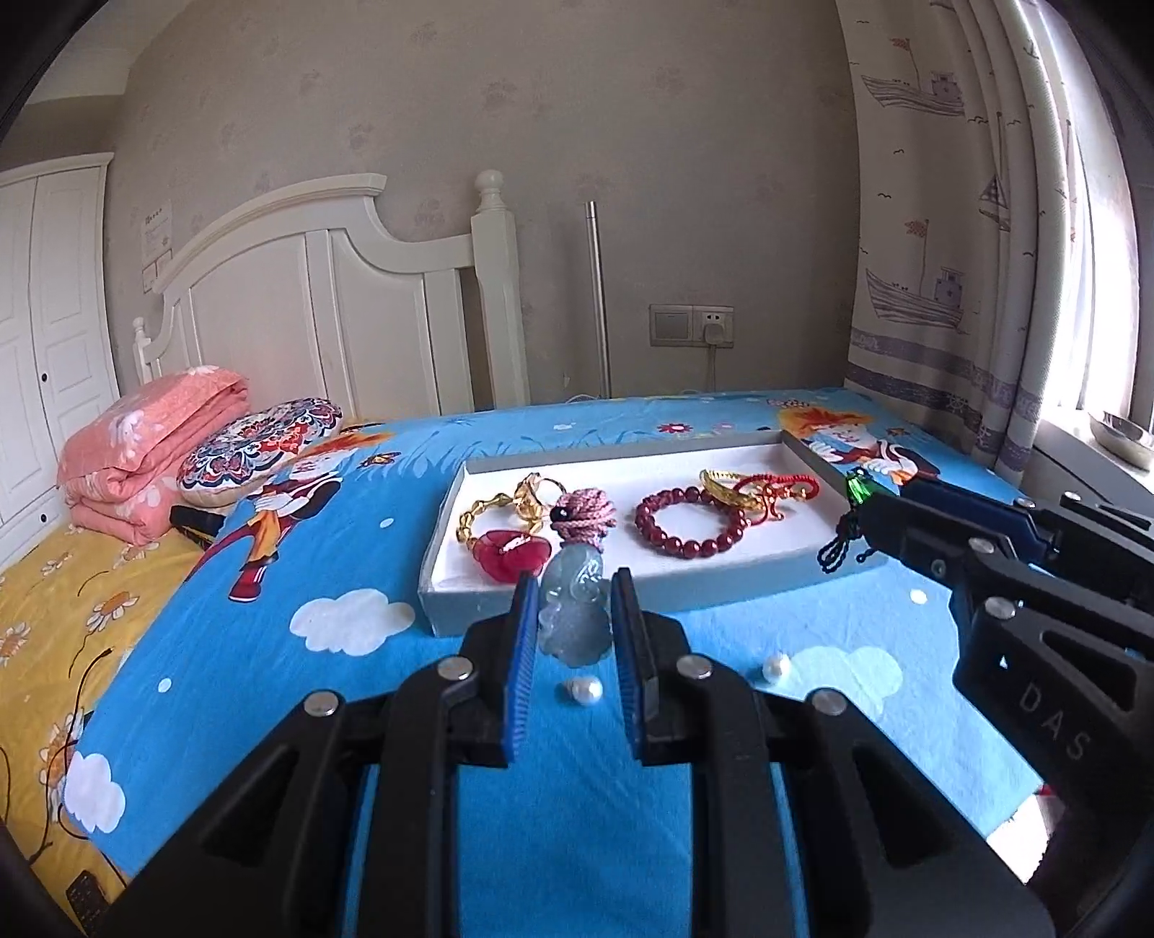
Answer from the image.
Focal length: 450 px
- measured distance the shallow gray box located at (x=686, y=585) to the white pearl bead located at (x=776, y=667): 6 centimeters.
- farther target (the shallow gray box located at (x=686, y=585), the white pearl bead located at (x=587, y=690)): The shallow gray box.
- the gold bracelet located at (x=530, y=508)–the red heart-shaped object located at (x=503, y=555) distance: 7 centimeters.
